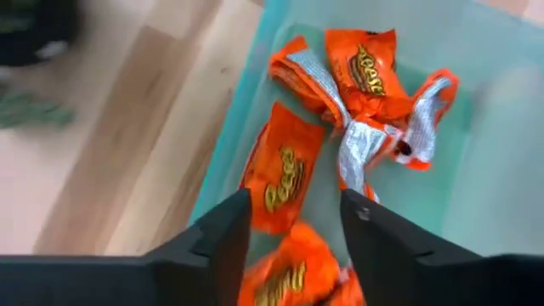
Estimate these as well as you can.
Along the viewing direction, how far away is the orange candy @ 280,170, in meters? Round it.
around 0.17 meters
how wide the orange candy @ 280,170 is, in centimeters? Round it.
around 4 centimeters
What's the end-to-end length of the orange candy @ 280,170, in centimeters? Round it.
around 8 centimeters
